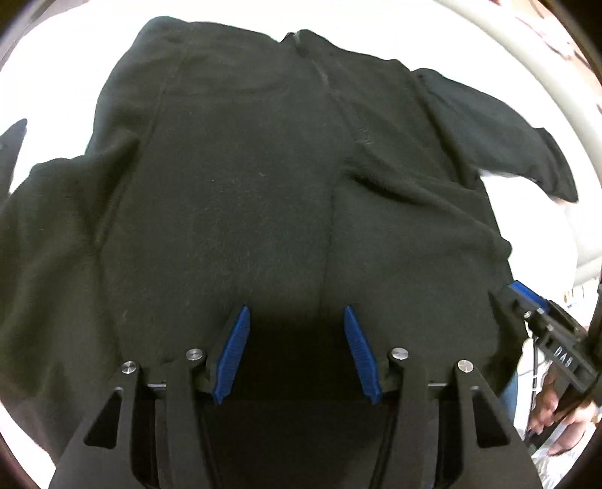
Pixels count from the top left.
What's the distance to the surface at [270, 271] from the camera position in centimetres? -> 14.6
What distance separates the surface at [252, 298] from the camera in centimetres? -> 13.8
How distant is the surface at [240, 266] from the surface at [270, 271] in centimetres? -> 1.9
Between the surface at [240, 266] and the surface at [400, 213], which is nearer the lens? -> surface at [240, 266]
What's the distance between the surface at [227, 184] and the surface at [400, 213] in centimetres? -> 13.7
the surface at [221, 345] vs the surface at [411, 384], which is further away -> surface at [221, 345]
